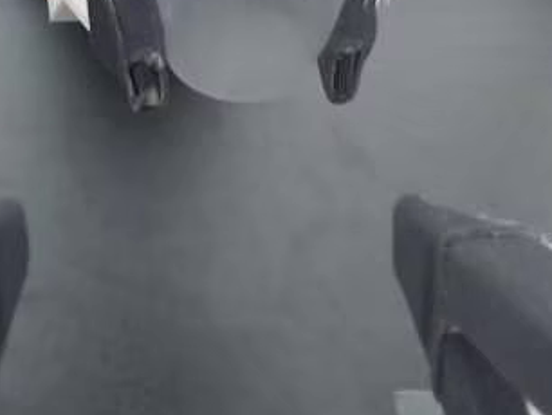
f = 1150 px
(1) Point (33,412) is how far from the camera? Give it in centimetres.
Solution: 29.6
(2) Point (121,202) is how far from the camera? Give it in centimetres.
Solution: 36.4
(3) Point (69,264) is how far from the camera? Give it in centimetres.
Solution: 34.0
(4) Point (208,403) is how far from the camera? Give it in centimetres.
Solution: 30.5
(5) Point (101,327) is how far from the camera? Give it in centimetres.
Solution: 32.2
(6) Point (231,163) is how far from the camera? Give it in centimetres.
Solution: 38.6
